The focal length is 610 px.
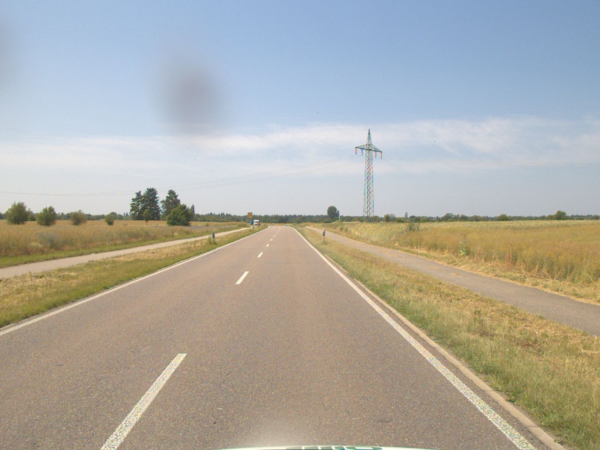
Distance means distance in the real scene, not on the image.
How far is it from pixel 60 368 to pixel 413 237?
3697 cm

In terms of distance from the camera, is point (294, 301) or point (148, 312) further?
point (294, 301)

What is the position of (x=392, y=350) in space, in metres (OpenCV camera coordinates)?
(1.12, 1.44, 7.32)

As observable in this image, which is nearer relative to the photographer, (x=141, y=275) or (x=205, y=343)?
(x=205, y=343)

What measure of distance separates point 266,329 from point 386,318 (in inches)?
85.9

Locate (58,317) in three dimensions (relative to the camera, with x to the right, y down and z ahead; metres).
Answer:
(-3.94, 1.43, 9.90)

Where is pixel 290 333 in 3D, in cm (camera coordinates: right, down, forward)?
(-13, 142, 829)

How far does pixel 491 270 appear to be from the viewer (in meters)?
22.7

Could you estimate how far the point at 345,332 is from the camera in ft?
28.0

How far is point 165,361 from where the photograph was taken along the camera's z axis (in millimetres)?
6642

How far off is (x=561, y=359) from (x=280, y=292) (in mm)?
7200

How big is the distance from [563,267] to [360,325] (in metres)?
13.4

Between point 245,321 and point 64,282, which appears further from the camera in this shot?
point 64,282

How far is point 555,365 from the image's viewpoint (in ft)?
20.6

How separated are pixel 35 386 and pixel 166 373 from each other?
1212 mm

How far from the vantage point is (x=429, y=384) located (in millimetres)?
5853

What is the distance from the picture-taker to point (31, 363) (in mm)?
6616

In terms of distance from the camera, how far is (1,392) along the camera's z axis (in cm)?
541

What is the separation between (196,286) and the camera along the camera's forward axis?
47.2 feet

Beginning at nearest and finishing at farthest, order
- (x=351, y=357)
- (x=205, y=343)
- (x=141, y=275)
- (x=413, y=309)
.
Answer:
(x=351, y=357) < (x=205, y=343) < (x=413, y=309) < (x=141, y=275)

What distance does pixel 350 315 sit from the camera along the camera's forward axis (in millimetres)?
10051

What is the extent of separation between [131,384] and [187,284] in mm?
9199

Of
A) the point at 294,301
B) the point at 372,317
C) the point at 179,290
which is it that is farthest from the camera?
the point at 179,290
